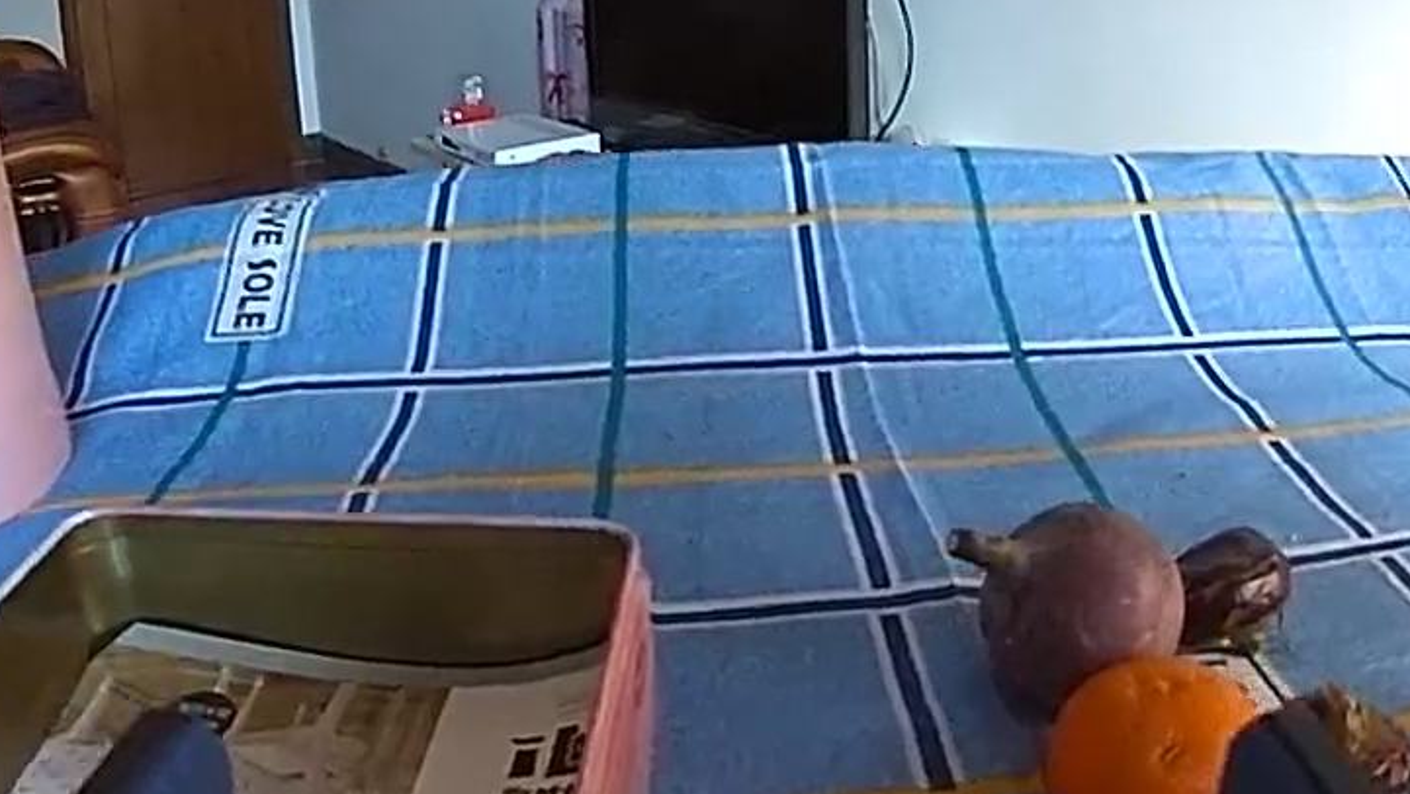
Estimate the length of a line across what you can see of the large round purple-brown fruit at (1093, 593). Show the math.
Actual size ~ 4.6 cm
Endpoints: (983, 631), (1176, 566)
Apparent size = sqrt((1176 - 983)**2 + (631 - 566)**2) = 204 px
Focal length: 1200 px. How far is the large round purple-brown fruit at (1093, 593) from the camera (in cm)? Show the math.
Distance = focal length * actual size / apparent size = 1200 * 4.6 / 204 = 27.1 cm
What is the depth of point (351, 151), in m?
4.157
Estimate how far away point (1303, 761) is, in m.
0.092
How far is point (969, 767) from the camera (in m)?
0.250
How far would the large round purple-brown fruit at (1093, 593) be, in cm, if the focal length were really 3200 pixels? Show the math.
Distance = focal length * actual size / apparent size = 3200 * 4.6 / 204 = 72.2 cm
